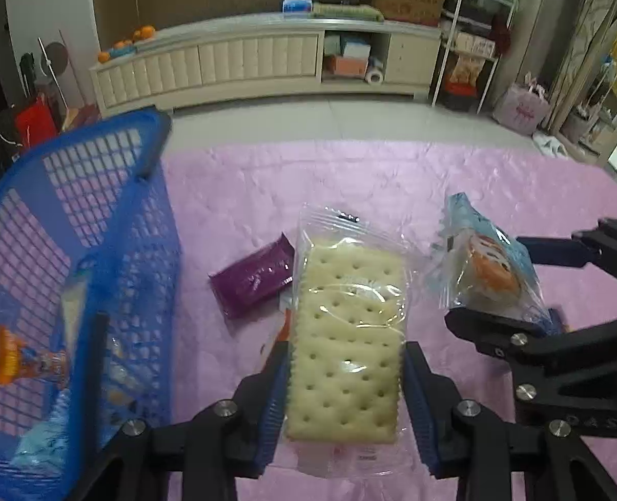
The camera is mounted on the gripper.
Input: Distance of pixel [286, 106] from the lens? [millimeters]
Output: 1330 millimeters.
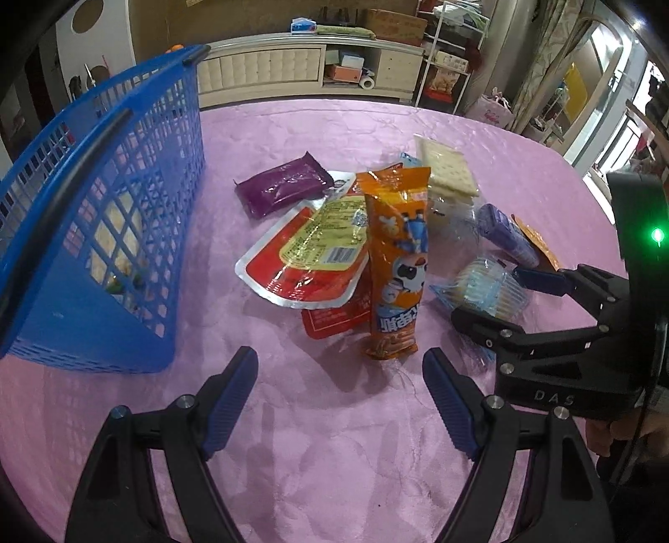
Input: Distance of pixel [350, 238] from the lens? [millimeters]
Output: 165 millimeters.
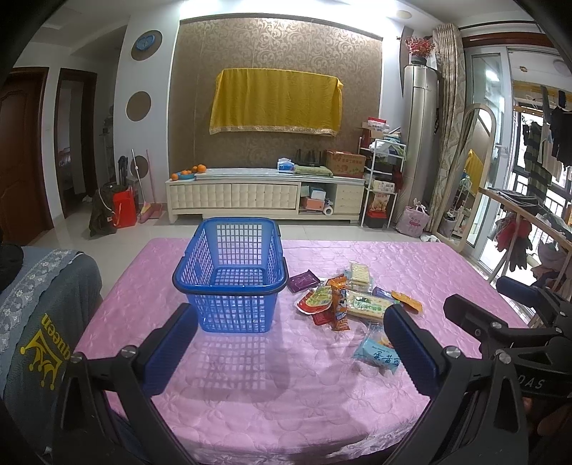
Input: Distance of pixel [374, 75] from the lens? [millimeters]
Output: 1557 millimeters.
